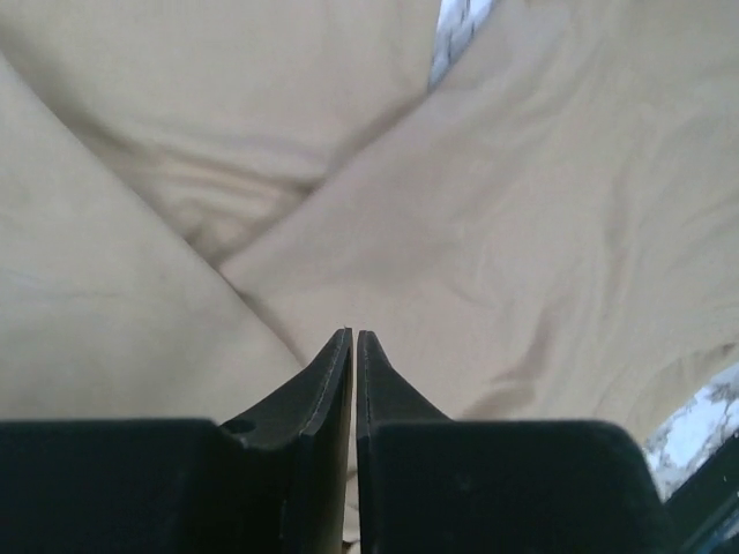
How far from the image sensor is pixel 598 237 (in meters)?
0.277

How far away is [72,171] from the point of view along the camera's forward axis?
218 millimetres

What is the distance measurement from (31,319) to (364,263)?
174 millimetres

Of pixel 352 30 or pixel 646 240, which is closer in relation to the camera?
pixel 352 30

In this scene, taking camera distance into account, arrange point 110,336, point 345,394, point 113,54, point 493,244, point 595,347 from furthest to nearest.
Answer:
point 595,347, point 493,244, point 110,336, point 113,54, point 345,394

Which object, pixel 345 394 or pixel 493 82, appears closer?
pixel 345 394

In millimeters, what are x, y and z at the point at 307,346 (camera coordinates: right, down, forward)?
(-37, 37, 258)

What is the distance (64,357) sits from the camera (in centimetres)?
23.5

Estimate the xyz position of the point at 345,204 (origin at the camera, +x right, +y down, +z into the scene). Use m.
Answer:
(-0.014, -0.042, 0.245)

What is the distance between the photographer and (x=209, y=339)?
0.810 feet

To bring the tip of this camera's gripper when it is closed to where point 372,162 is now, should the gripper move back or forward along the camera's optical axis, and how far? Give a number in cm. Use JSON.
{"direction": "forward", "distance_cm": 9.4}

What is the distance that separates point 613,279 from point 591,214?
46mm

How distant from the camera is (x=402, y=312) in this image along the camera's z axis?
0.868ft

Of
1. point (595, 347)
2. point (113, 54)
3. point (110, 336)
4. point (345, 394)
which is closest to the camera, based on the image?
point (345, 394)

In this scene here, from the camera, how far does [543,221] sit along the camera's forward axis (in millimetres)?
269

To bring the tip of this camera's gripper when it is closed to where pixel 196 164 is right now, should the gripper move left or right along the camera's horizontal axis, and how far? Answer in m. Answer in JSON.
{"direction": "left", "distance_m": 0.082}

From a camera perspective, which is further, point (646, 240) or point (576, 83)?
point (646, 240)

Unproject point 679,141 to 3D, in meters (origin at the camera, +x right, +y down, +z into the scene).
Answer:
(0.187, -0.086, 0.272)

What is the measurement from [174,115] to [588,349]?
0.278 meters

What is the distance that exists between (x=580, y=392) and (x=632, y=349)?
1.80 inches

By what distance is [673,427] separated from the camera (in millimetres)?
322

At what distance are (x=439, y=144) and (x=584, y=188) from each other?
0.095m

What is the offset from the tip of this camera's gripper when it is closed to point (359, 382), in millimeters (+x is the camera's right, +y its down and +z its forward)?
(4, 3, -50)

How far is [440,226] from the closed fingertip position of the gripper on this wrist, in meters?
0.128

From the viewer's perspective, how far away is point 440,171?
25.1 centimetres

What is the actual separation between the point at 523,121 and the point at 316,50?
119 millimetres

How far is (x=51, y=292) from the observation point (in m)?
0.227
